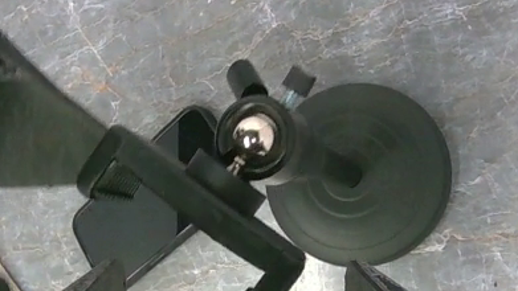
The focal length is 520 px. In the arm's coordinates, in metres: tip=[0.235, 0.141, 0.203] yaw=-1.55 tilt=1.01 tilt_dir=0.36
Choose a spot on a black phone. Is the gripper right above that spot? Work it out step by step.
Black phone: at (135, 232)
Where the gripper would land: (272, 265)
Error right in the image ≈ -0.180 m
Error up in the image ≈ 0.012 m
Image right, in the arm's axes = (cos(yaw), sin(yaw)) = (cos(-1.55), sin(-1.55)) = (0.021, -1.000)
Image up, in the arm's axes = (-sin(yaw), cos(yaw)) = (1.000, 0.021)
Move = error right × image right + error up × image up = -0.180 × (0.021, -1.000) + 0.012 × (1.000, 0.021) = (0.008, 0.180) m
New position = tip + move = (0.235, 0.141) + (0.008, 0.180) = (0.243, 0.321) m
Length of the move = √(0.008² + 0.180²) = 0.180 m
Lined up (within 0.02 m)? 0.180 ≥ 0.02, so no
